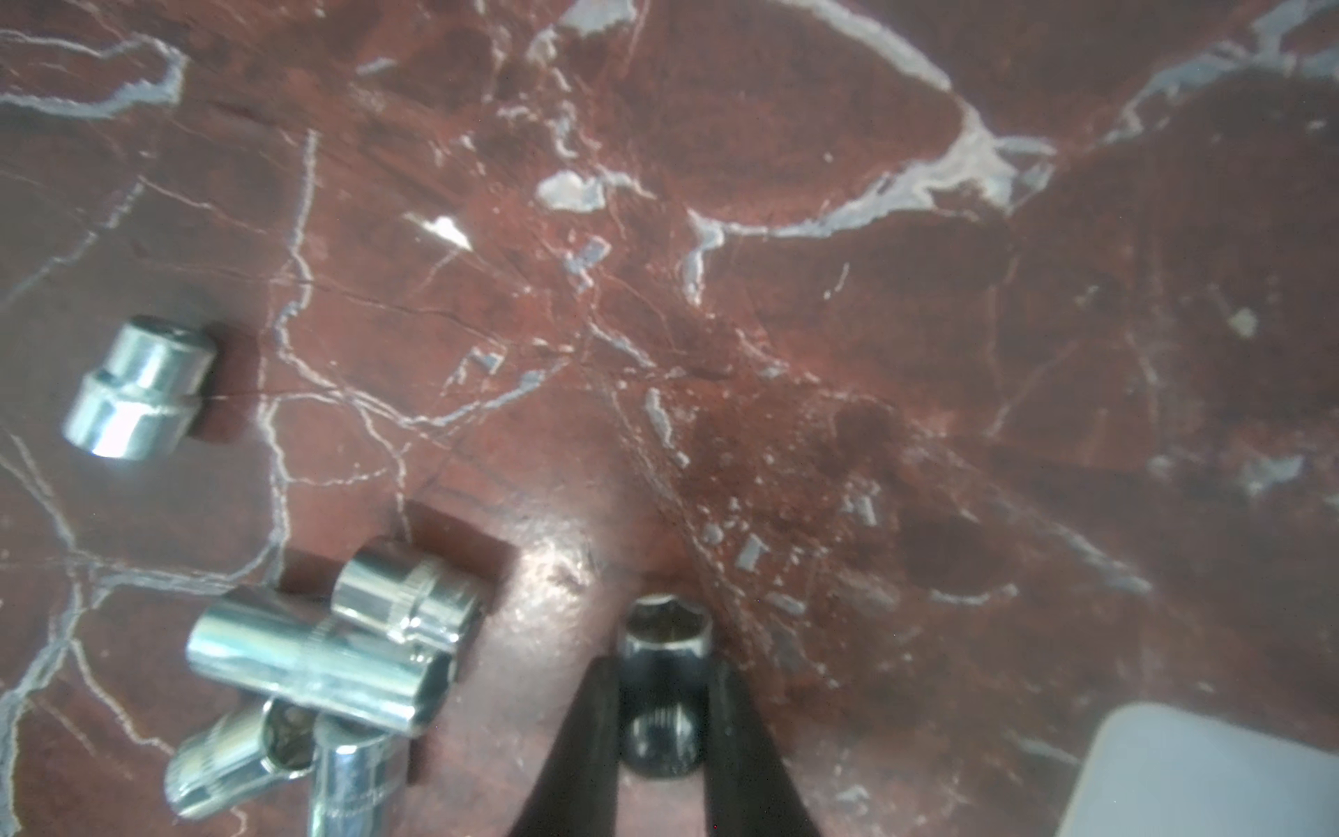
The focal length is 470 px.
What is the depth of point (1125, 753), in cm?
8.7
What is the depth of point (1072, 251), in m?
0.083
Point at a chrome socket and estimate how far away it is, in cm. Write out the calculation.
Location: (253, 751)
Edge pixels: (224, 717), (257, 794)
Span in the image = √((257 - 224)² + (794 - 717)²) = 84 px
Physical span ≈ 1.6 cm
Distance = focal length × physical span / span in the image = 470 × 1.6 / 84 = 9.0 cm
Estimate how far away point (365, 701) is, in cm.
8.9
